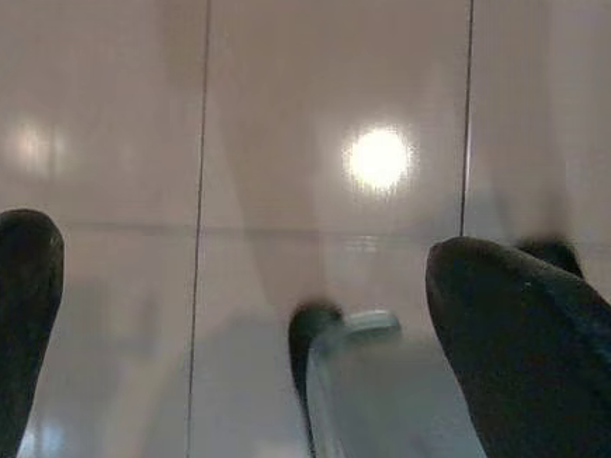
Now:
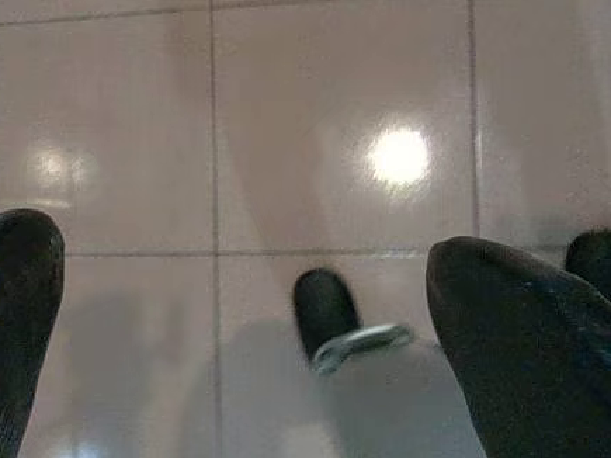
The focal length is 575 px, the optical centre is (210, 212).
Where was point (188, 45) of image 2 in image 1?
[184, 15]
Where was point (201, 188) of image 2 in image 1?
[187, 165]
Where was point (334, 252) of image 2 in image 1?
[319, 238]
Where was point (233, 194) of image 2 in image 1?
[220, 173]
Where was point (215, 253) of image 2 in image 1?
[197, 234]
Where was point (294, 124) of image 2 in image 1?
[287, 105]
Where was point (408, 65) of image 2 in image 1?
[406, 53]
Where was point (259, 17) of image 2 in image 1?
out of view
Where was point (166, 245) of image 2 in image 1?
[147, 220]
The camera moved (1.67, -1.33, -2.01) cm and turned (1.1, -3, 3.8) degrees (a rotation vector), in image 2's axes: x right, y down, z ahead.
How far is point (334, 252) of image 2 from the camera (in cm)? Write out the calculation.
Match in image 1: (319, 238)
Lens distortion: small
Corrected for the turn = (319, 238) rotated by (-1.1, 3, -3.8) degrees = (353, 241)
Disparity in x = 353 - 334 = 19 px
Pixels from centre = 353 - 210 = 143 px
Depth = (focal length * move right - pixels from centre * move ahead) / disparity = (575 * 1.67 - 143 * (-2.01)) / 19 = (960.25 - (-287.43)) / 19 = 1247.68 / 19 = 65.7 cm
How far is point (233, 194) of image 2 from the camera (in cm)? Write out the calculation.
Match in image 1: (220, 173)
Lens distortion: small
Corrected for the turn = (220, 173) rotated by (-1.1, 3, -3.8) degrees = (248, 182)
Disparity in x = 248 - 233 = 15 px
Pixels from centre = 248 - 210 = 38 px
Depth = (focal length * move right - pixels from centre * move ahead) / disparity = (575 * 1.67 - 38 * (-2.01)) / 15 = (960.25 - (-76.38)) / 15 = 1036.63 / 15 = 69.1 cm
